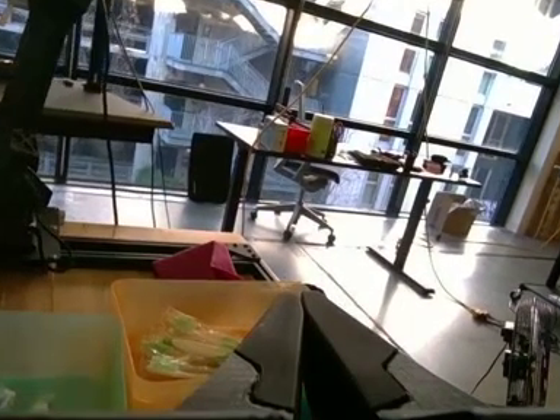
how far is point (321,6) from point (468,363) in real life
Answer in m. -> 2.73 m
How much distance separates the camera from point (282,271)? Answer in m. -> 2.98 m
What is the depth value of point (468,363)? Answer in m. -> 2.39 m
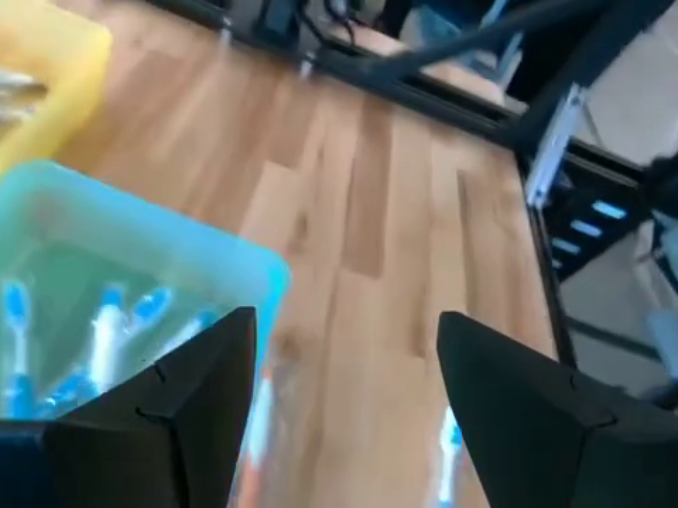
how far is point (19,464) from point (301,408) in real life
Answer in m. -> 0.31 m
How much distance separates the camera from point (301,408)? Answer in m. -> 0.33 m
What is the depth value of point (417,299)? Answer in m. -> 0.43 m
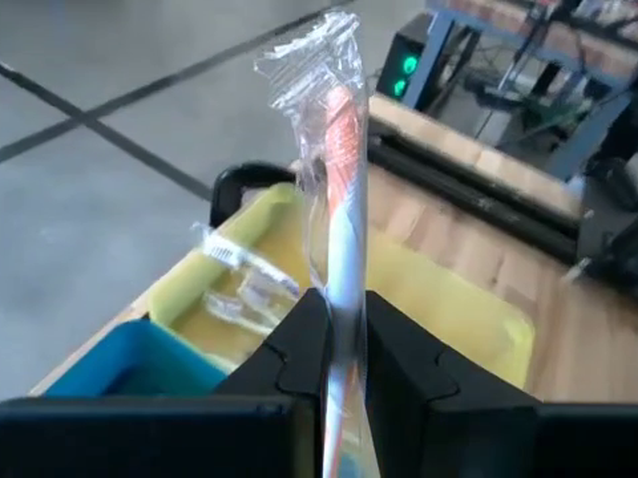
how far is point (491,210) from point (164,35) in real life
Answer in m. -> 2.72 m
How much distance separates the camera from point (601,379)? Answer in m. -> 0.43 m
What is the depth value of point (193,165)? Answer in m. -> 1.86 m
